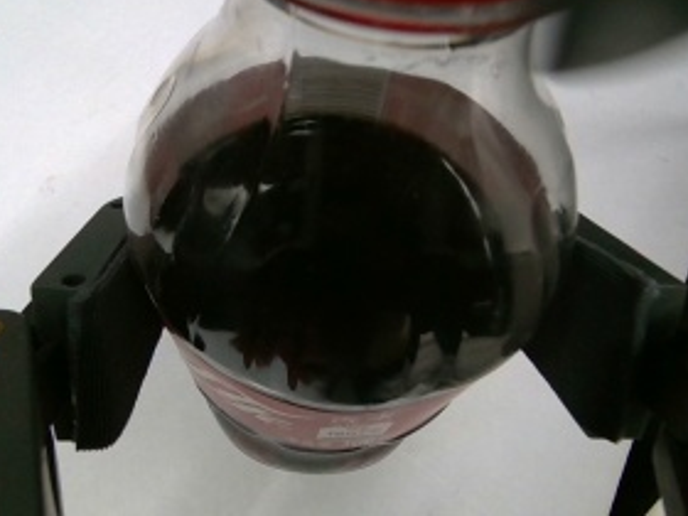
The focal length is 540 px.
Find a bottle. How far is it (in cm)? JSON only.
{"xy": [352, 187], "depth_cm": 6.4}
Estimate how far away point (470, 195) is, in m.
0.066
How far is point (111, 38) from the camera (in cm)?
31.8
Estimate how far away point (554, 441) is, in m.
0.208
